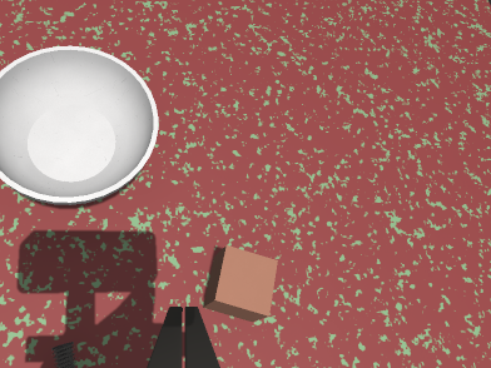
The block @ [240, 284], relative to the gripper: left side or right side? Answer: Right.
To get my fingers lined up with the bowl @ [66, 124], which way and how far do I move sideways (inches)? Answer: Left by 3.0 in.
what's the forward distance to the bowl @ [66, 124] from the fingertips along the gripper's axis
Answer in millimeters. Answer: 162 mm.
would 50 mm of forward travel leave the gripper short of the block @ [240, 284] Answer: Yep.
